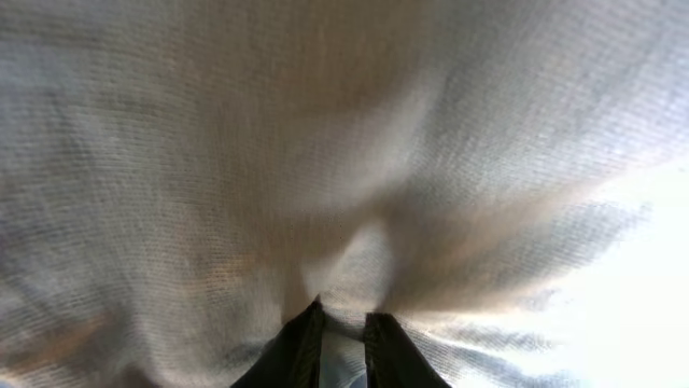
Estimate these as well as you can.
Q1. Teleop check: in the wrist view, should I jog up or down to line up with the cloth at <345, 162>, and how far?
A1. The cloth at <345, 162> is 4.9 cm up.

